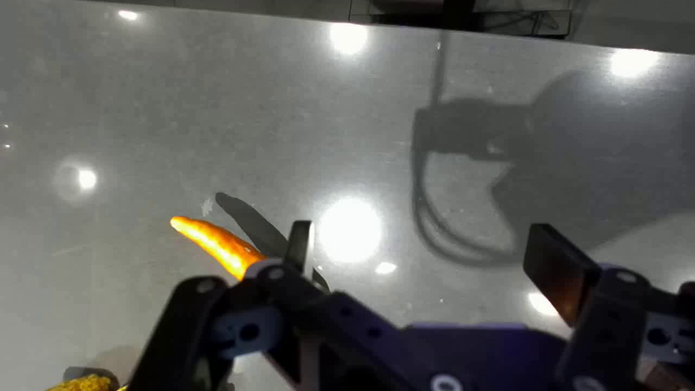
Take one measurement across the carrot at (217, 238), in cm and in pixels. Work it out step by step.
Actual size ≈ 2.2 cm
Edge pixels: (207, 252), (225, 229)
Apparent size = √((225 − 207)² + (252 − 229)²) = 29 px
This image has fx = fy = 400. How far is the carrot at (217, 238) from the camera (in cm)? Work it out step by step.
Distance from the camera = focal length × actual size ÷ apparent size = 400 × 2.2 ÷ 29 = 30.3 cm
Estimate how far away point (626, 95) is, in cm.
28.8
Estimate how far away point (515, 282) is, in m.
0.318
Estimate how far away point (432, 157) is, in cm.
32.2
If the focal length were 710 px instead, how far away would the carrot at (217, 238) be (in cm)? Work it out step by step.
Distance from the camera = focal length × actual size ÷ apparent size = 710 × 2.2 ÷ 29 = 53.9 cm
